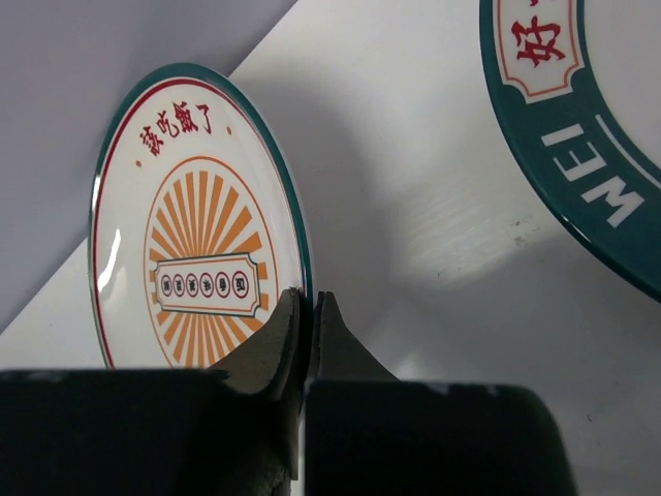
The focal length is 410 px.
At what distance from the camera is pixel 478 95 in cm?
13.6

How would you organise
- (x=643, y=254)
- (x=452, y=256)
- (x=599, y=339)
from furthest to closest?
(x=452, y=256) → (x=599, y=339) → (x=643, y=254)

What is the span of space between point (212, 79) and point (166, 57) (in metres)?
0.045

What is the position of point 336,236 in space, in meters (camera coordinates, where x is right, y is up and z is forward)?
(0.003, 0.006, 0.170)

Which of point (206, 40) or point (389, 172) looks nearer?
point (389, 172)

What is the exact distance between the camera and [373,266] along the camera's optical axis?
0.526 ft

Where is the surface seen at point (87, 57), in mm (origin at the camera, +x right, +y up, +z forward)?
(-106, 85, 175)

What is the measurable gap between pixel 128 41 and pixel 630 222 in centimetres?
19.9

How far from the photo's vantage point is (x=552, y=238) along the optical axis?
0.124m

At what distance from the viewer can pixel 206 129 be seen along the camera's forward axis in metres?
0.178

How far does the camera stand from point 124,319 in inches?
9.31

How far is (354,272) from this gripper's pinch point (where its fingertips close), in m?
0.024

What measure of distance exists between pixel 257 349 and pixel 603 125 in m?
0.108

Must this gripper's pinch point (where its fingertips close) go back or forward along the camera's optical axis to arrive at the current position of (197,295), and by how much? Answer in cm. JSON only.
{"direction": "forward", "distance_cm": 5.4}

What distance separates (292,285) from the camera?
155 mm

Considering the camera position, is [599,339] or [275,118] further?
[275,118]

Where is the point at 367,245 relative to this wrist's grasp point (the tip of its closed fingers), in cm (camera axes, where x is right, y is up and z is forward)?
(2.1, 2.0, 1.3)

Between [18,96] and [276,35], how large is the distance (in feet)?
0.393

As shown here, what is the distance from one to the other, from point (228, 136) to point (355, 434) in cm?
16.0

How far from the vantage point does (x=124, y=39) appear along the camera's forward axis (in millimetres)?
175

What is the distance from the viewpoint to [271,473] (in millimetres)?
67

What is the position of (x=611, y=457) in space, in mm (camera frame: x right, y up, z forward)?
(82, -60, 116)

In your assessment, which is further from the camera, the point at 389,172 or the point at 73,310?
the point at 73,310

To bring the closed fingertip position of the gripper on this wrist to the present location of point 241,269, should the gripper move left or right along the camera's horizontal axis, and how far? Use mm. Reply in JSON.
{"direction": "left", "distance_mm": 34}

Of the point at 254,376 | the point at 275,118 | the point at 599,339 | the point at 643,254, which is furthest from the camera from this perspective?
the point at 275,118

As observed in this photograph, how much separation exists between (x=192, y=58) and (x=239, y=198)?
0.261ft

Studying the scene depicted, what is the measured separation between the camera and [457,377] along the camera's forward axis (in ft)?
0.464
